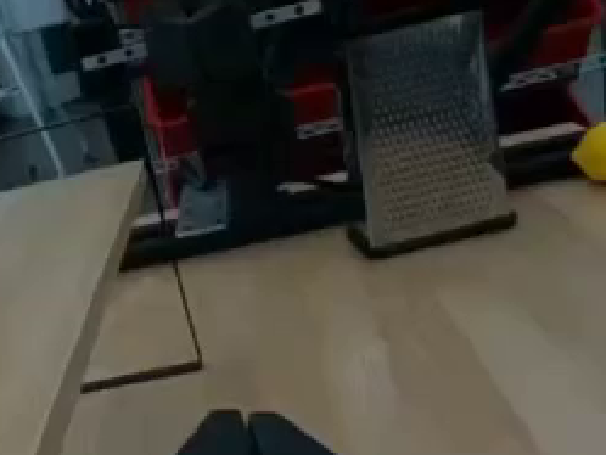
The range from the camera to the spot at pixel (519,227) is 0.68 m.
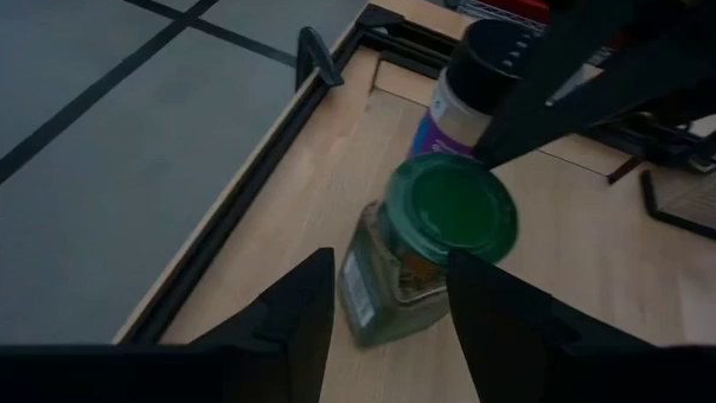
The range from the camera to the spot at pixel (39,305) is 1.01 m.
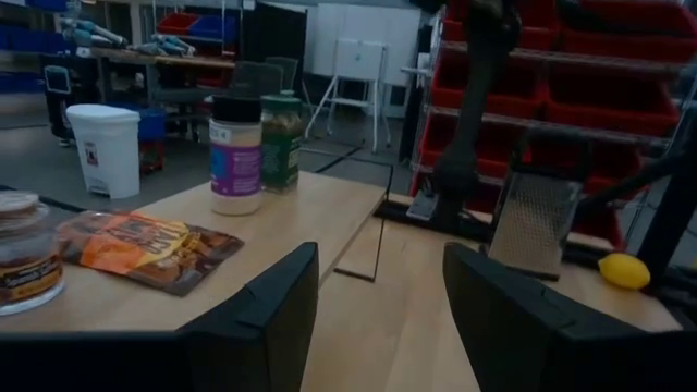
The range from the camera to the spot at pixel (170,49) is 3.66 m.
